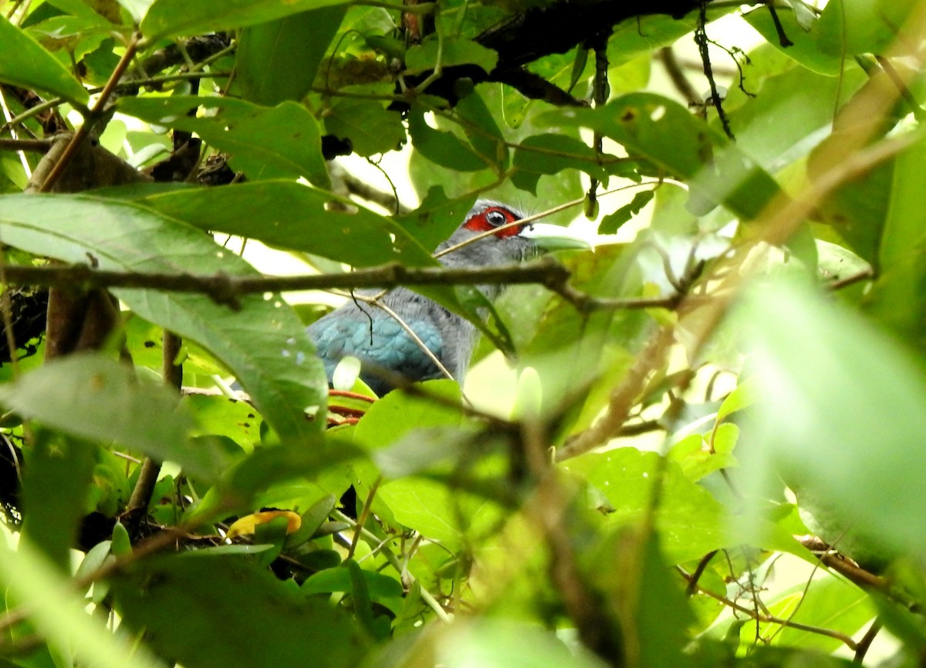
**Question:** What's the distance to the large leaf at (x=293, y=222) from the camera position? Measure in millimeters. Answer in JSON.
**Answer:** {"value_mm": 545}

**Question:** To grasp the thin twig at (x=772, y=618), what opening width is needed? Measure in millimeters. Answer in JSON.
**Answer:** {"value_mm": 3}

